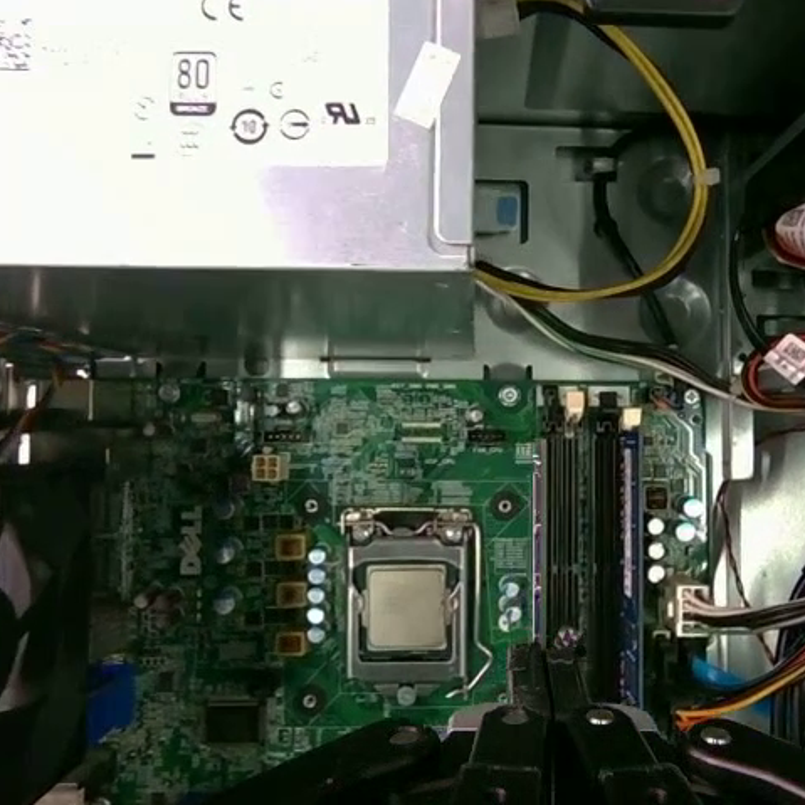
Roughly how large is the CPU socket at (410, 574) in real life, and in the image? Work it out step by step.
Real size ≈ 6.6 cm
Endpoints: (410, 510), (410, 684)
Size in the image = 684 - 510 = 174 px
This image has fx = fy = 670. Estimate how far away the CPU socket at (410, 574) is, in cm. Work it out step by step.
Depth = focal length * real size / size in the image = 670 * 6.6 / 174 = 25.4 cm
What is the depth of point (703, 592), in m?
0.241
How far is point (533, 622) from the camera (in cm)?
25.5
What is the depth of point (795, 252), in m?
0.213
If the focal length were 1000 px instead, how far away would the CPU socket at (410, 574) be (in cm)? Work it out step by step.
Depth = focal length * real size / size in the image = 1000 * 6.6 / 174 = 37.9 cm
